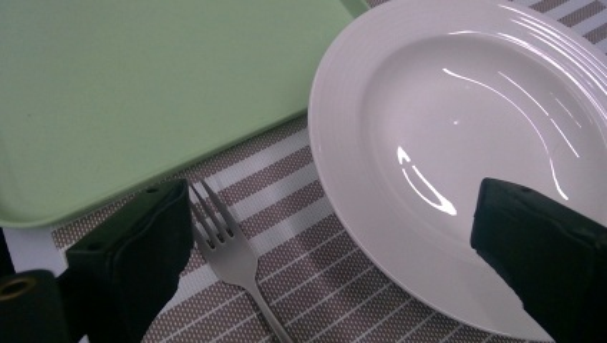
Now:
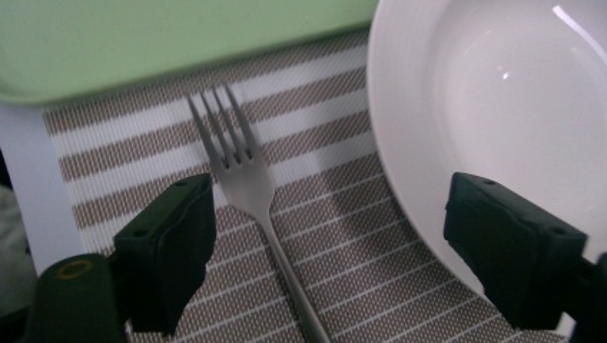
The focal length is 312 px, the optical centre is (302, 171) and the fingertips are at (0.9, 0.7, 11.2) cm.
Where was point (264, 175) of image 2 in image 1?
[246, 247]
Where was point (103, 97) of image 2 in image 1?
[102, 209]
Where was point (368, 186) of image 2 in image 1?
[339, 240]
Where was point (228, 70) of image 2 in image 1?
[201, 168]
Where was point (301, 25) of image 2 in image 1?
[255, 121]
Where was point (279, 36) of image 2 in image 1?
[239, 133]
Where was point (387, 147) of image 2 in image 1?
[339, 202]
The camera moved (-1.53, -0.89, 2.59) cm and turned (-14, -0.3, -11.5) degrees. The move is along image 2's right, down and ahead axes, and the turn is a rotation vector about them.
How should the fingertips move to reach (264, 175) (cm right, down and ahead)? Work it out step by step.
Same point in image 1: (246, 247)
Lens distortion: small
With the camera's turn undone = (246, 247) rotated by (14, 0.3, 11.5) degrees = (243, 158)
Disparity in x = 243 - 264 = -21 px
Pixels from centre = 243 - 302 = -59 px
Depth = (focal length * move right - pixels from centre * move ahead) / disparity = (312 * (-1.53) - (-59) * 2.59) / (-21) = (-477.36 - (-152.81)) / (-21) = -324.55 / (-21) = 15.5 cm
Right of the camera = (x - centre x) * depth / focal length = (264 - 302) * 15.5 / 312 = -1.9 cm
Down from the camera = (y - centre y) * depth / focal length = (175 - 171) * 15.5 / 312 = 0.2 cm
From the fingertips = (right, down, depth) - fingertips = (-1.9, 0.2, 15.5) - (0.9, 0.7, 11.2) = (-2.8, -0.5, 4.3) cm
Between the fingers? no
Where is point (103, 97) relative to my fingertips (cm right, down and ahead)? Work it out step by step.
Same point in image 1: (102, 209)
Lens distortion: small
With the camera's turn undone = (102, 209) rotated by (14, 0.3, 11.5) degrees = (105, 92)
Disparity in y = 92 - 97 = -5 px, too small to triangulate
Depth ≈ 14.5 cm
Right of the camera = (x - centre x) * depth / focal length = (103 - 302) * 14.5 / 312 = -9.2 cm
Down from the camera = (y - centre y) * depth / focal length = (97 - 171) * 14.5 / 312 = -3.4 cm
From the fingertips = (right, down, depth) - fingertips = (-9.2, -3.4, 14.5) - (0.9, 0.7, 11.2) = (-10.1, -4.1, 3.3) cm
Between the fingers? no
